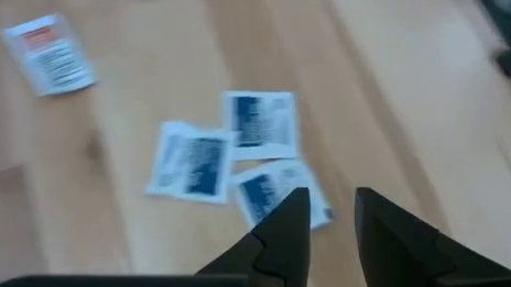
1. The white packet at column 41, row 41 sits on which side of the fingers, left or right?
The answer is left.
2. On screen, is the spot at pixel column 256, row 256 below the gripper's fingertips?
Yes.
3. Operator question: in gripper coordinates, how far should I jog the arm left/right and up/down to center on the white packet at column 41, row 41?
Move 18.3 cm to the left and 4.0 cm up.
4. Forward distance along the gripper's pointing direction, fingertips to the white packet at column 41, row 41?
14.5 cm from the fingertips.
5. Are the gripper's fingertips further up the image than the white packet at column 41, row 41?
No.
